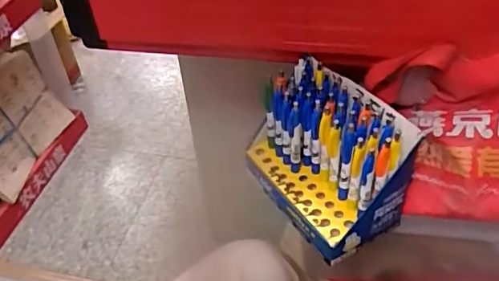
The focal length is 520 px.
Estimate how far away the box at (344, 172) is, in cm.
57.8
